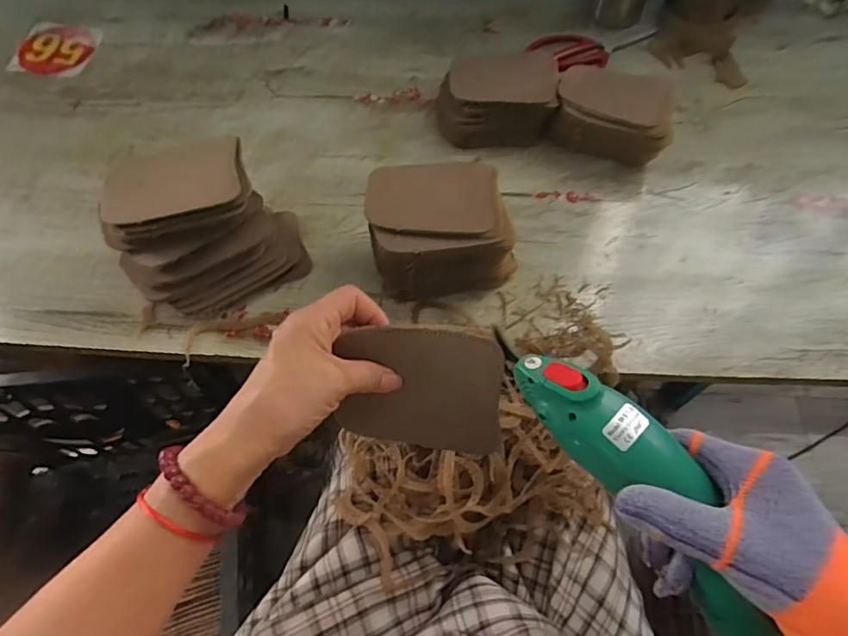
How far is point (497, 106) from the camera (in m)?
0.596
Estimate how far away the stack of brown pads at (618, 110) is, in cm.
61.4
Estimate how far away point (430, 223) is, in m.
0.462
